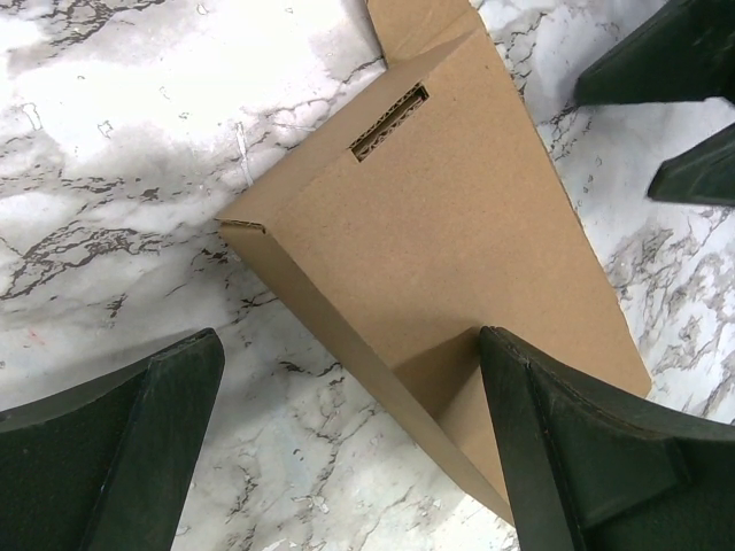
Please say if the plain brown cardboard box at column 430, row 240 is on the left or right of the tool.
right
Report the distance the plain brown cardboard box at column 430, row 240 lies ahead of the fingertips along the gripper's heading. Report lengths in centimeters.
approximately 1.3 centimeters
